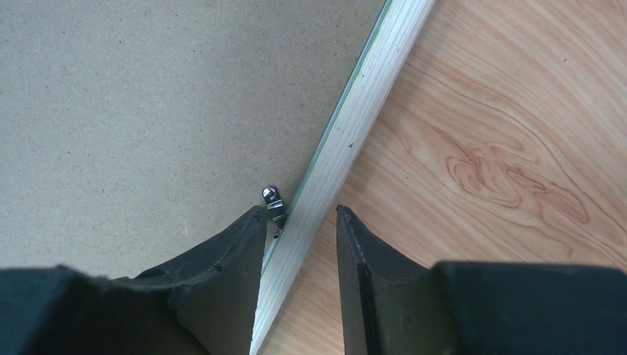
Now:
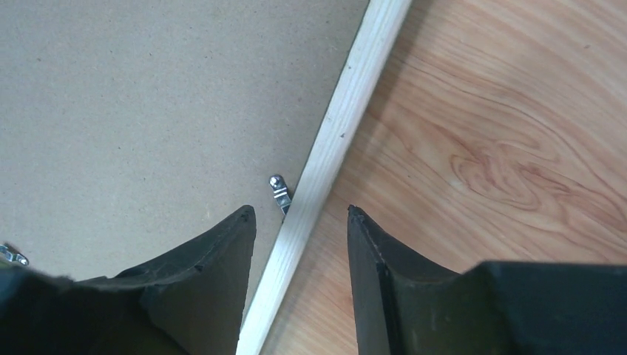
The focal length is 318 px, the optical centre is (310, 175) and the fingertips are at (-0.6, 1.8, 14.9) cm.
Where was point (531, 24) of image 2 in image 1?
[521, 34]
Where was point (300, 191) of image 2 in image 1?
[301, 202]
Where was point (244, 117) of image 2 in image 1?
[236, 122]
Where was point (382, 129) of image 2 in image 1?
[384, 131]
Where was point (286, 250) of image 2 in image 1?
[283, 262]
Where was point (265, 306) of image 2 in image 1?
[258, 320]
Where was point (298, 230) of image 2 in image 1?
[298, 241]
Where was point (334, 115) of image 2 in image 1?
[343, 124]
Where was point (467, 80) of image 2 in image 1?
[465, 84]
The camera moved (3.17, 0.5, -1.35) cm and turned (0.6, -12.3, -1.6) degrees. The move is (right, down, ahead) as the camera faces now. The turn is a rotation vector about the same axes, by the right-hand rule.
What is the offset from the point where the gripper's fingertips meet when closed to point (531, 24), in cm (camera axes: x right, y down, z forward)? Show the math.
In image 1: (521, 34)
Lens distortion: small
Without the rotation = (521, 34) rotated by (-0.6, 12.3, 1.6) degrees = (641, 19)
Shift in x = 641 - 531 = 110 px
Pixels from centre = 641 - 310 = 331 px
Depth = (focal length * move right - pixels from centre * move ahead) / shift = (318 * 3.17 - 331 * (-1.35)) / 110 = (1008.06 - (-446.85)) / 110 = 1454.91 / 110 = 13.2 cm
Right of the camera ≈ 9.3 cm
Down from the camera ≈ -6.4 cm
From the fingertips = (right, down, depth) - fingertips = (9.3, -6.4, 13.2) - (-0.6, 1.8, 14.9) = (9.9, -8.2, -1.7) cm
Is that point where the fingertips would close? no
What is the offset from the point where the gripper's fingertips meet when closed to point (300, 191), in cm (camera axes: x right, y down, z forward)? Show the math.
In image 1: (301, 202)
Lens distortion: small
Without the rotation = (301, 202) rotated by (-0.6, 12.3, 1.6) degrees = (369, 207)
Shift in x = 369 - 300 = 69 px
Pixels from centre = 369 - 310 = 59 px
Depth = (focal length * move right - pixels from centre * move ahead) / shift = (318 * 3.17 - 59 * (-1.35)) / 69 = (1008.06 - (-79.65)) / 69 = 1087.71 / 69 = 15.8 cm
Right of the camera = (x - centre x) * depth / focal length = (300 - 310) * 15.8 / 318 = -0.5 cm
Down from the camera = (y - centre y) * depth / focal length = (191 - 175) * 15.8 / 318 = 0.8 cm
From the fingertips = (right, down, depth) - fingertips = (-0.5, 0.8, 15.8) - (-0.6, 1.8, 14.9) = (0.1, -1.0, 0.9) cm
Is that point where the fingertips would close? maybe
